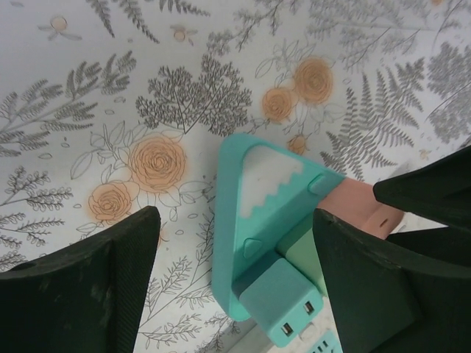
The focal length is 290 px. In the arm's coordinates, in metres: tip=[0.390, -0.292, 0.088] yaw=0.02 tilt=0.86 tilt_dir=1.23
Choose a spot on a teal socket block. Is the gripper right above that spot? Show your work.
Teal socket block: at (282, 299)
Spot straight below the gripper: (198, 194)
Offset right in the picture ≈ 0.029 m
Offset up in the picture ≈ -0.054 m
Picture right, in the arm's axes = (cos(yaw), sin(yaw)) = (cos(0.02), sin(0.02)) = (1.000, 0.020)
Picture up, in the arm's axes = (-sin(yaw), cos(yaw)) = (-0.020, 1.000)
Move = offset right × picture right + offset up × picture up = 0.029 × (1.000, 0.020) + (-0.054) × (-0.020, 1.000) = (0.030, -0.053) m
Target = tip + move = (0.390, -0.292) + (0.030, -0.053) = (0.420, -0.345) m
Distance to move = √(0.030² + (-0.053)²) = 0.061 m
Lined up (within 0.02 m)? 0.061 ≥ 0.02, so no
